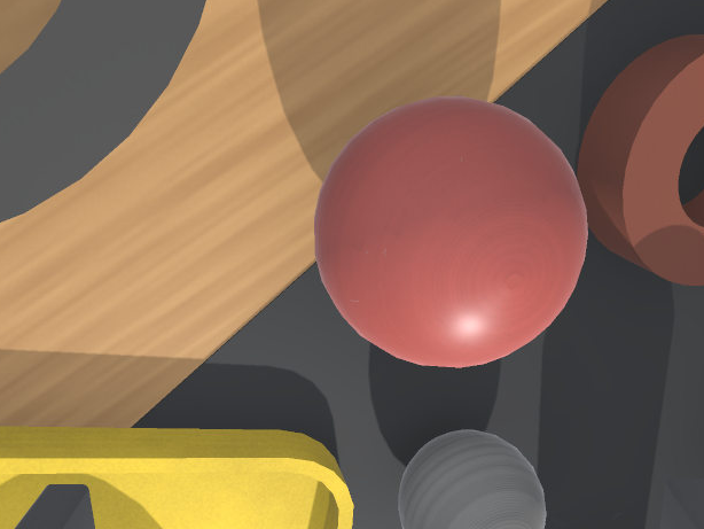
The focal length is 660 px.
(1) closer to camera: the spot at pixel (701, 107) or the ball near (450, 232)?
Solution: The ball near (450, 232)
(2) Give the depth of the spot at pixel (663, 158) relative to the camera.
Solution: 6.4 inches
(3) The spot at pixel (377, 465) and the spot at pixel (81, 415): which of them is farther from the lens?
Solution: The spot at pixel (377, 465)
